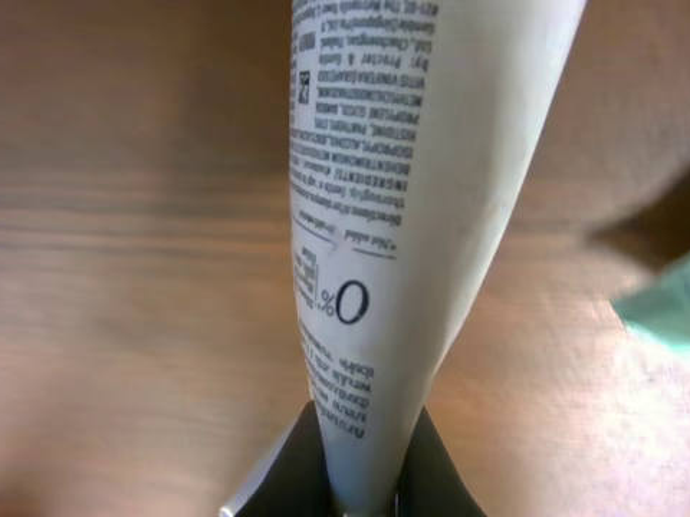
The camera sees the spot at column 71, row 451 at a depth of 31.0 cm.
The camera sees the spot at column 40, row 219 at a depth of 20.4 cm.
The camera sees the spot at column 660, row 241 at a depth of 14.7 cm.
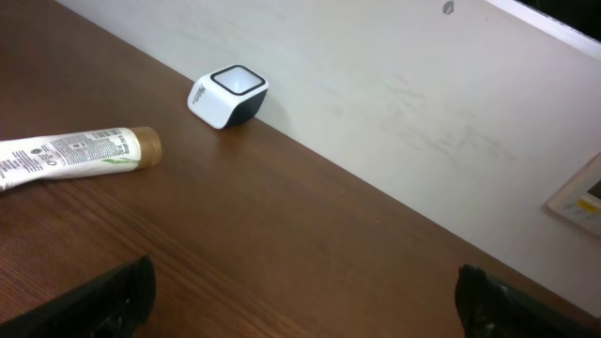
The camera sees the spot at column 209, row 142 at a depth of 48.7 cm.
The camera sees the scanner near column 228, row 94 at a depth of 51.4 cm.
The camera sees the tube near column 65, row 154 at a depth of 27.5 cm.
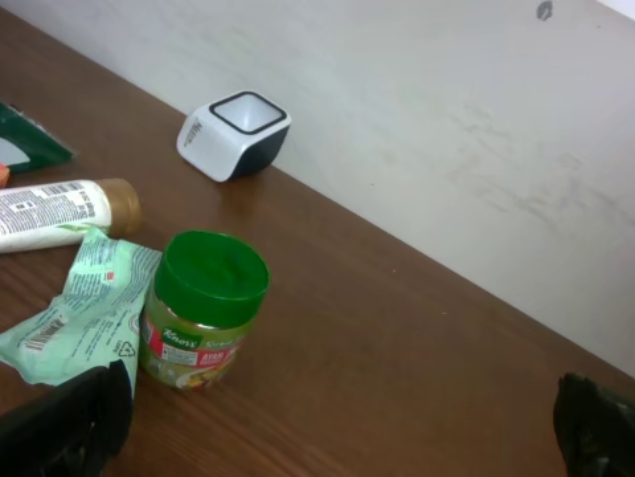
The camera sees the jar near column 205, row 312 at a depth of 24.2 cm.
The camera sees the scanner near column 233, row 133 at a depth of 51.7 cm.
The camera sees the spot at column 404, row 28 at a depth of 53.5 cm.
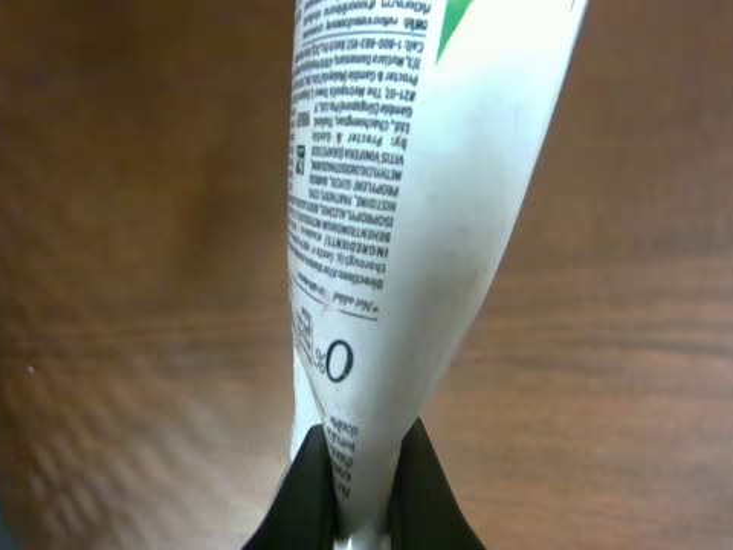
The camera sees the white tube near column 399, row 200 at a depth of 6.2 cm.
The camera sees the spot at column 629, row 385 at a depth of 18.6 cm.
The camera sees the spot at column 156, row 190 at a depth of 24.0 cm.
